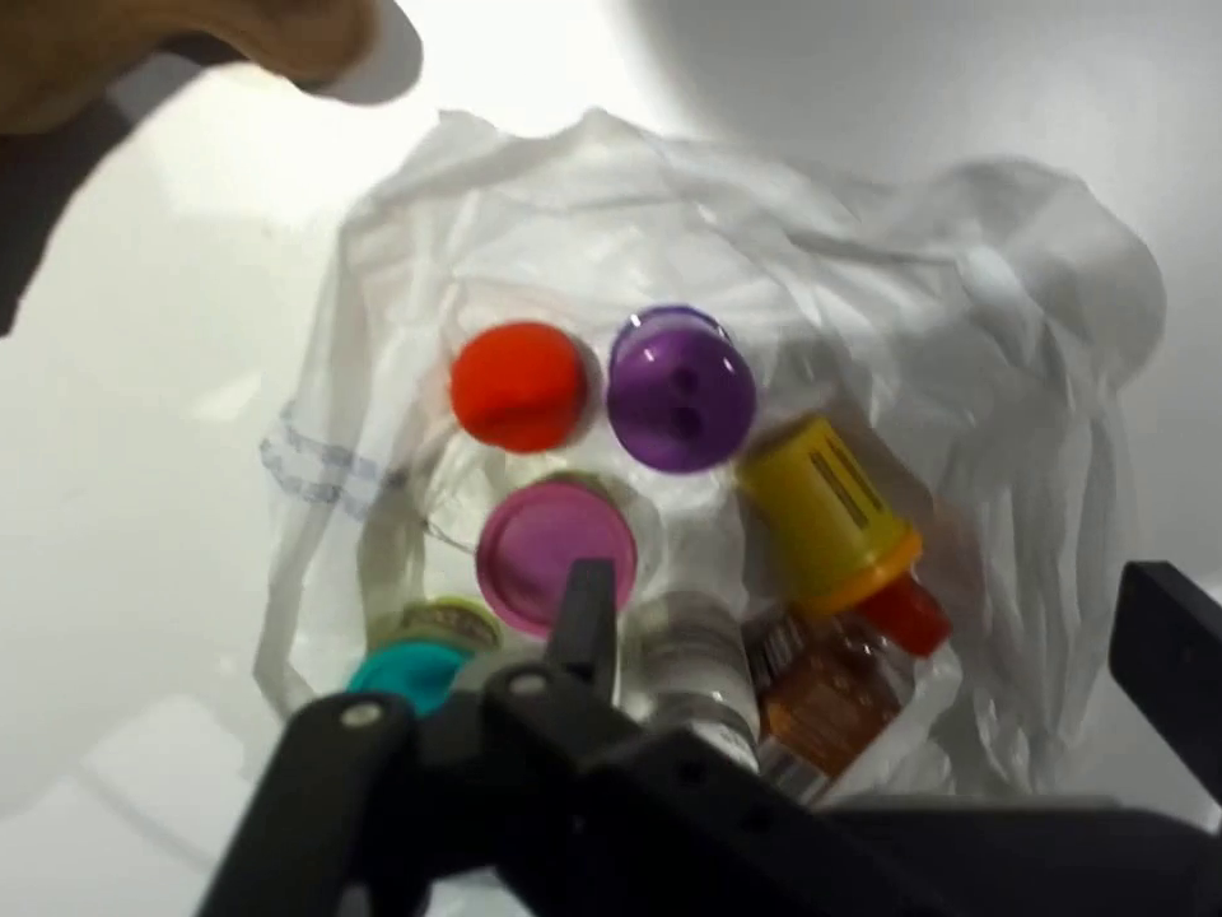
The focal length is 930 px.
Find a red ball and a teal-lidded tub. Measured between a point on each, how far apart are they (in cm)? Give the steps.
Red ball: pixel (517, 387), depth: about 29.8 cm
Teal-lidded tub: pixel (414, 676), depth: about 29.8 cm
Difference in the image plane: about 9.8 cm
Depth difference = 29.8 - 29.8 = 0.0 cm
Total distance = sqrt(difference in the image plane^2 + depth difference^2) = sqrt(9.8^2 + 0.0^2) = 9.8 cm
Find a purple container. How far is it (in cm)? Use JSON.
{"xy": [682, 396], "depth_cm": 27.8}
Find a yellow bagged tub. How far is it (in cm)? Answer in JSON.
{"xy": [830, 508], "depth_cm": 30.6}
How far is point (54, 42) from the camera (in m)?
0.252
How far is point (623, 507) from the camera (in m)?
0.330
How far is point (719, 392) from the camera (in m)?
0.279
